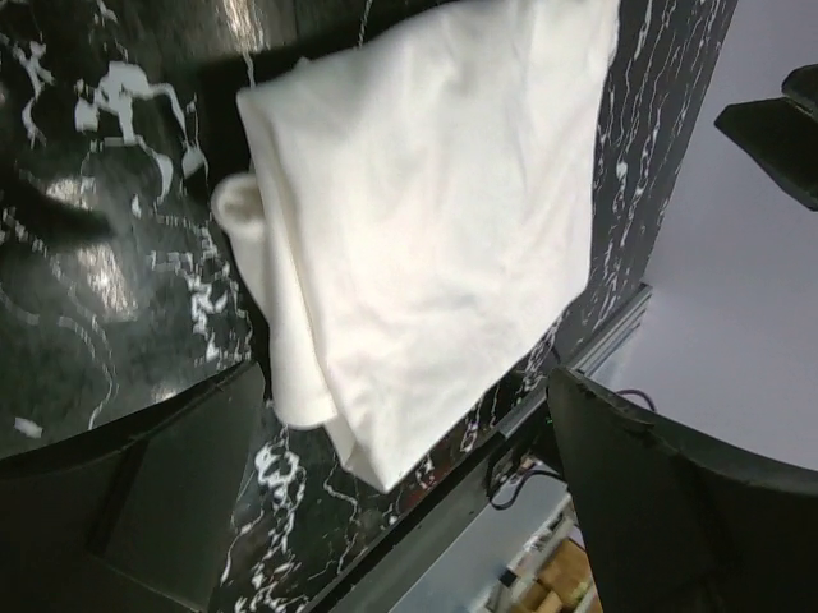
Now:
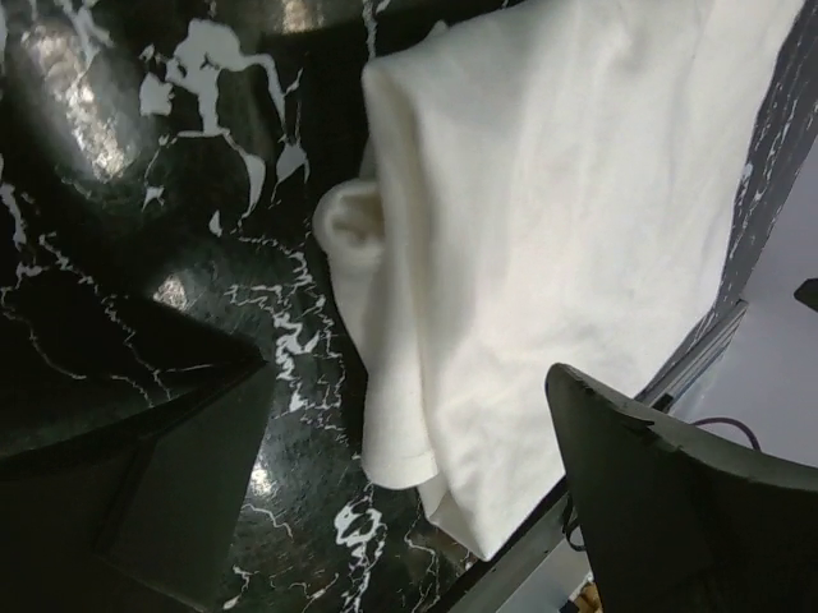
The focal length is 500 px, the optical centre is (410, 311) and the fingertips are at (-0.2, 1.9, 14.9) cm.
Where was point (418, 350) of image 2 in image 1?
[304, 308]
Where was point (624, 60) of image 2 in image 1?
[456, 84]
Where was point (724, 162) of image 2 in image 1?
[572, 161]
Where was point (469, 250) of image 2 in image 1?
[331, 229]
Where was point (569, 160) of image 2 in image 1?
[418, 160]
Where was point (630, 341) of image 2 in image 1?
[509, 310]
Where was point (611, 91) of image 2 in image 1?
[448, 108]
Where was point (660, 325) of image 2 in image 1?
[536, 296]
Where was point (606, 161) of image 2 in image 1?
[455, 161]
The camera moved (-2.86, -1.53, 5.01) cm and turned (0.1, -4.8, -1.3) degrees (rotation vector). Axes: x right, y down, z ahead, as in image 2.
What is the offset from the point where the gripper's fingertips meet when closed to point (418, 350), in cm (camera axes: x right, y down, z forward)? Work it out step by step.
In image 1: (304, 308)
Lens distortion: small
Without the rotation = (304, 308) rotated by (-0.1, 4.8, 1.3) degrees = (347, 307)
Parallax in x = 347 − 418 = -71 px
Pixels from centre = 347 − 410 = -63 px
Depth = (focal length × move right − pixels from centre × move ahead) / parallax = (500 × (-2.86) − (-63) × 5.01) / (-71) = (-1430 − (-315.63)) / (-71) = -1114.37 / (-71) = 15.7 cm
Right of the camera = (x − centre x) × depth / focal length = (418 − 410) × 15.7 / 500 = 0.3 cm
Down from the camera = (y − centre y) × depth / focal length = (350 − 311) × 15.7 / 500 = 1.2 cm
Offset = (right, down, depth) − fingertips = (0.3, 1.2, 15.7) − (-0.2, 1.9, 14.9) = (0.5, -0.7, 0.8) cm
Would the fingertips close on that exact spot? maybe
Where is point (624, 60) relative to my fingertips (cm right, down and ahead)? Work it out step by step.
In image 1: (456, 84)
Lens distortion: small
Without the rotation = (456, 84) rotated by (-0.1, 4.8, 1.3) degrees = (504, 84)
Parallax in x = 504 − 624 = -120 px
Pixels from centre = 504 − 410 = 94 px
Depth = (focal length × move right − pixels from centre × move ahead) / parallax = (500 × (-2.86) − 94 × 5.01) / (-120) = (-1430 − 470.94) / (-120) = -1900.94 / (-120) = 15.8 cm
Right of the camera = (x − centre x) × depth / focal length = (624 − 410) × 15.8 / 500 = 6.8 cm
Down from the camera = (y − centre y) × depth / focal length = (60 − 311) × 15.8 / 500 = -7.9 cm
Offset = (right, down, depth) − fingertips = (6.8, -7.9, 15.8) − (-0.2, 1.9, 14.9) = (7.0, -9.8, 0.9) cm
Would the fingertips close on that exact spot? no
